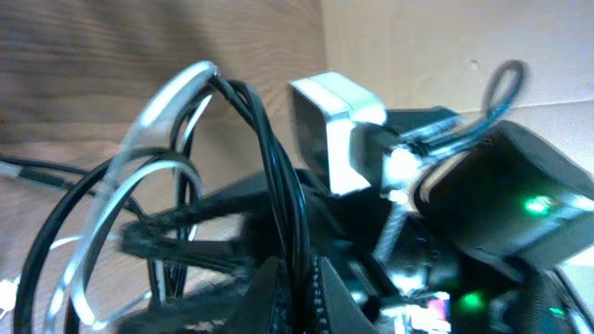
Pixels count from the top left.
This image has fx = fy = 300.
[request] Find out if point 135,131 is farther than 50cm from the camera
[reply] No.
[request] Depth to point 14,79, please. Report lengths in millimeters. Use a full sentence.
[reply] From where the picture was taken, point 14,79 is about 206mm away.
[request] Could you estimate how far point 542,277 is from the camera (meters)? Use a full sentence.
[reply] The z-distance from the camera to point 542,277 is 0.159m.
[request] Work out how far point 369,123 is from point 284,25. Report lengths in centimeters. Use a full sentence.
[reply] The Euclidean distance from point 369,123 to point 284,25 measures 56.3cm.
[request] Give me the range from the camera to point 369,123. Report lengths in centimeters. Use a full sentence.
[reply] Along the camera's viewing axis, point 369,123 is 10.4cm out.
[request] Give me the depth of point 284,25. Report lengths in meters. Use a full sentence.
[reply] The z-distance from the camera to point 284,25 is 0.597m.
